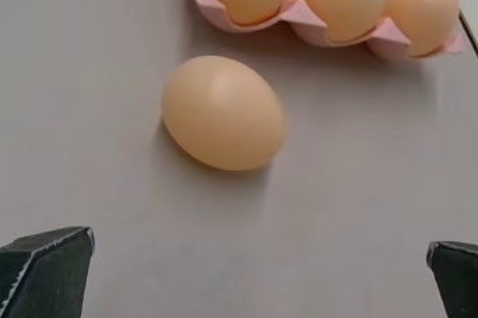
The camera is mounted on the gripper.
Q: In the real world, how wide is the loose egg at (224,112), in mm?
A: Something like 47 mm.
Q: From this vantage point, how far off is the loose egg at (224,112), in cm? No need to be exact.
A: Depth: 19 cm.
